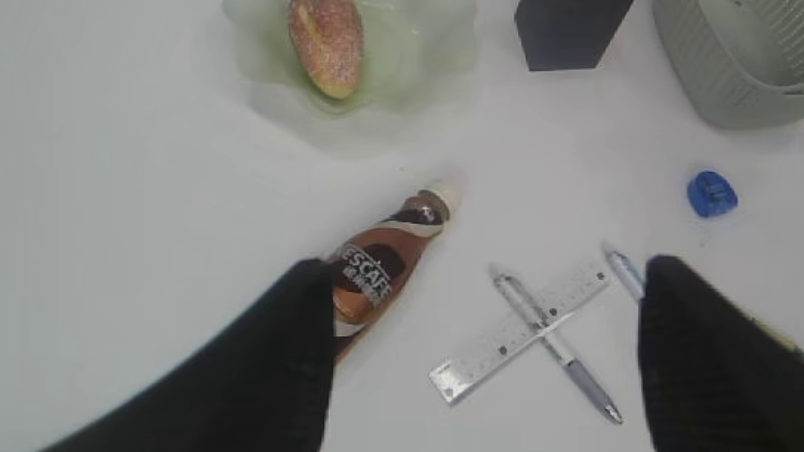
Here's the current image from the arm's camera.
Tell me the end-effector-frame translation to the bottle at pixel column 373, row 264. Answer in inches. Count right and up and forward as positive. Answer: [-3.0, -8.2, 13.4]
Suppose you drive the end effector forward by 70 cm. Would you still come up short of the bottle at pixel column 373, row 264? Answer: no
